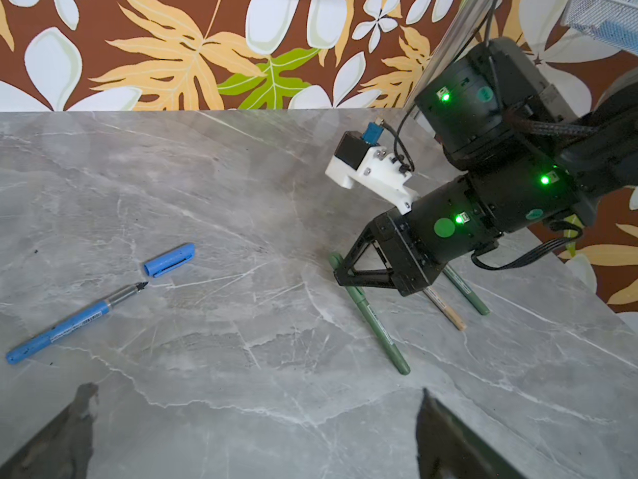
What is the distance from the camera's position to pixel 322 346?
36.3 centimetres

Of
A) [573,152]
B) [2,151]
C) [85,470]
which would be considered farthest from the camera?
[2,151]

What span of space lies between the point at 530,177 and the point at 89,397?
1.190 ft

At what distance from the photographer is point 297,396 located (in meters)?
0.321

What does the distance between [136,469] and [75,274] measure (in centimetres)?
17.1

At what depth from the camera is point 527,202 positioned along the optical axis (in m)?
0.276

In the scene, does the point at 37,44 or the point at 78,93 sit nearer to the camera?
the point at 37,44

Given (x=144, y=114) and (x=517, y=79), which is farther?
(x=144, y=114)

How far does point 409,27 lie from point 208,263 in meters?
0.579

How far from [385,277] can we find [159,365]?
0.225 meters

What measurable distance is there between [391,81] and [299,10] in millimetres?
300

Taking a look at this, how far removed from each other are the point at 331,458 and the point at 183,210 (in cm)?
28.3

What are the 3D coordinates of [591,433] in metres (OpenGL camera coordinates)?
(0.284, -0.193, -0.439)

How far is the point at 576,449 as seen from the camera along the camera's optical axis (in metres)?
0.417

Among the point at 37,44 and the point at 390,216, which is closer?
the point at 390,216

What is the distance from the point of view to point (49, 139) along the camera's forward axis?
0.373 m

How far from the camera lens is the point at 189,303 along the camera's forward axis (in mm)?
327

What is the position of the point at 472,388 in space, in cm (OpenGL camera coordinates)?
(15.6, -14.7, -40.9)

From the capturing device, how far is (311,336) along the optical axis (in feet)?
1.196

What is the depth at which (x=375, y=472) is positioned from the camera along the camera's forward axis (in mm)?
312

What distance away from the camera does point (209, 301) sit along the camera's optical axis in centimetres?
33.8

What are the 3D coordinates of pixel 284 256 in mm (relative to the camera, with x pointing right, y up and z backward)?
(-45, -19, -414)

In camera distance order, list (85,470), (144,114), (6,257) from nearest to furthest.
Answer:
(85,470) → (6,257) → (144,114)
